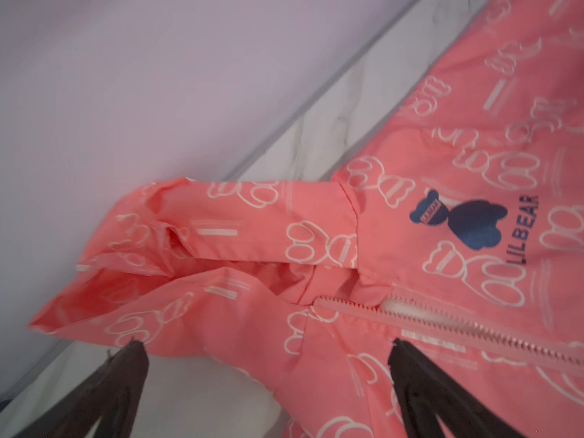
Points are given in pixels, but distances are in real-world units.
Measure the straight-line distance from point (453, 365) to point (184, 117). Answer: The distance is about 32.7 cm.
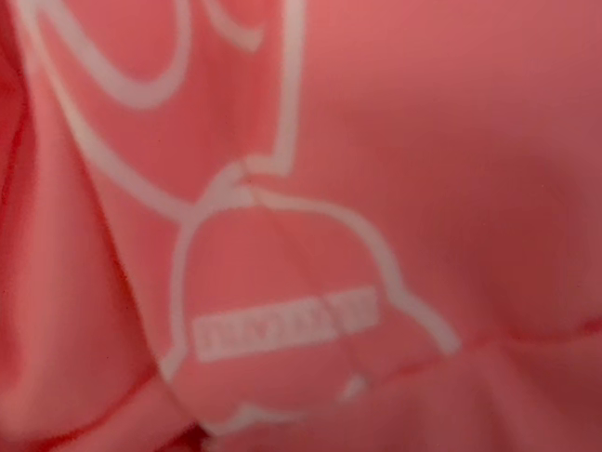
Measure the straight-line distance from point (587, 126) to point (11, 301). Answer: The distance is about 7.0 cm.
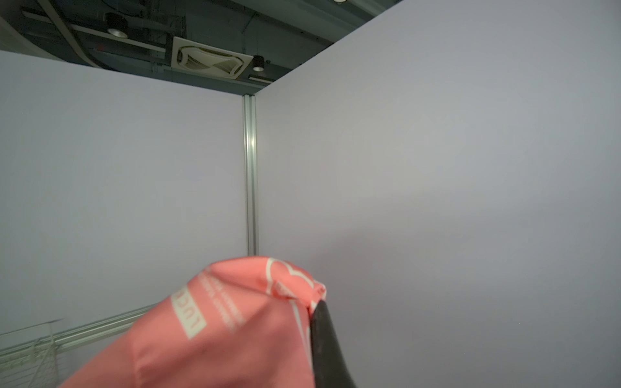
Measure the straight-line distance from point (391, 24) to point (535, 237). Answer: The distance is about 34.5 cm.
